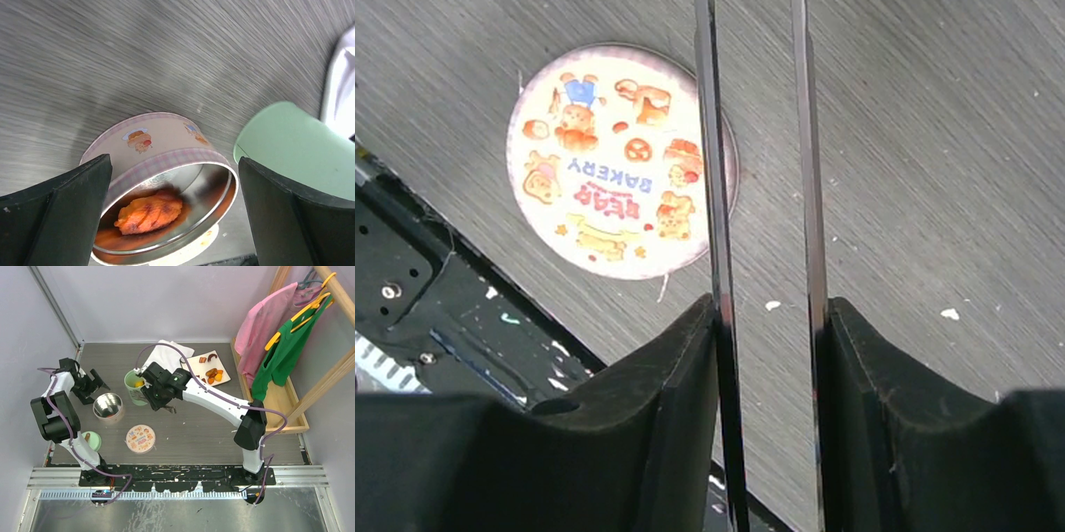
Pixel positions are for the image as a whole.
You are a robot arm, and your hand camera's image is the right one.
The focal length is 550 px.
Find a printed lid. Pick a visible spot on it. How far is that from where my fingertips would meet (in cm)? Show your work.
Where the fingertips would meet: pixel (773, 307), depth ≈ 14.9 cm
Printed lid: pixel (608, 159), depth ≈ 30.6 cm
Forward = object depth - fingertip depth = 30.6 - 14.9 = 15.7 cm
Right of the fingertips ≈ -9.5 cm
Down from the fingertips ≈ -6.4 cm
Straight-line distance = √(forward² + right² + down²) = √(15.7² + (-9.5)² + (-6.4)²) = 19.4 cm
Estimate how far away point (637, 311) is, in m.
0.351
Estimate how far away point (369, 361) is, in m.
0.387
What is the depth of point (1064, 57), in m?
0.276
